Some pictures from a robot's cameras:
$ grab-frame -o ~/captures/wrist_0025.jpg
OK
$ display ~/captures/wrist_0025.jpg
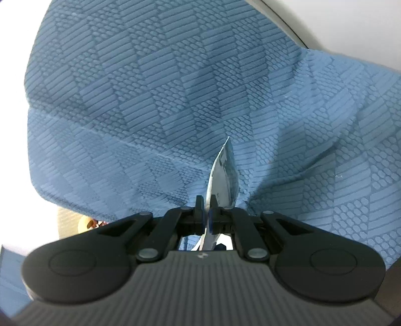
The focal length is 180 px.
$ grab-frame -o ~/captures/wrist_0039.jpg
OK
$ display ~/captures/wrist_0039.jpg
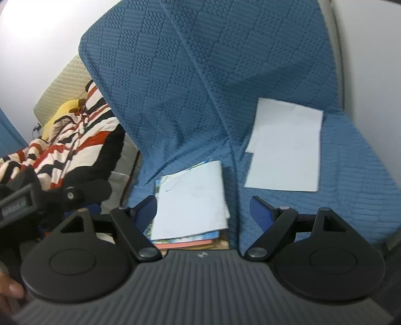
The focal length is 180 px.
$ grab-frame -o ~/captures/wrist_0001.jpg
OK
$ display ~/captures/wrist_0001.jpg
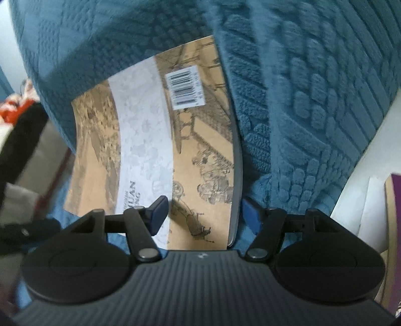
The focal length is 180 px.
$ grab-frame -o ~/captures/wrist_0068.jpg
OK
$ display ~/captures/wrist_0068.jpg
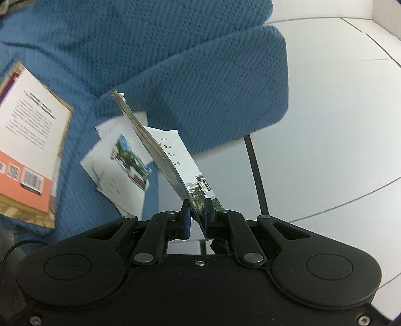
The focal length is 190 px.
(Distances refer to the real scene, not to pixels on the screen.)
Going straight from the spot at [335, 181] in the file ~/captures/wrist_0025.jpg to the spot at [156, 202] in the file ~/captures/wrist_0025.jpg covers 17.4 inches.
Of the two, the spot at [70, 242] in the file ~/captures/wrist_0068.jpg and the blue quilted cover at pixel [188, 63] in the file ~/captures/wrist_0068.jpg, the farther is the blue quilted cover at pixel [188, 63] in the file ~/captures/wrist_0068.jpg.
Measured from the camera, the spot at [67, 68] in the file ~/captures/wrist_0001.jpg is 7.5 inches away.
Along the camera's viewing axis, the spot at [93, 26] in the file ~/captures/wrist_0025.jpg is 8.5 inches out.
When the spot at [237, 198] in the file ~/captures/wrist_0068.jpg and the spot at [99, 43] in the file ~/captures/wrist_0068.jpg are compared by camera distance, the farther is the spot at [237, 198] in the file ~/captures/wrist_0068.jpg.
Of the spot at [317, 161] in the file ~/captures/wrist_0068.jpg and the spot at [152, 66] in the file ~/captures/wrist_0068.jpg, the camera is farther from the spot at [317, 161] in the file ~/captures/wrist_0068.jpg.
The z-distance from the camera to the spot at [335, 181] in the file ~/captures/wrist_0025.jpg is 8.6 inches.
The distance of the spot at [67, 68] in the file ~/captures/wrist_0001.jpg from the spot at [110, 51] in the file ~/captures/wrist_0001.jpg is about 3.9 inches.
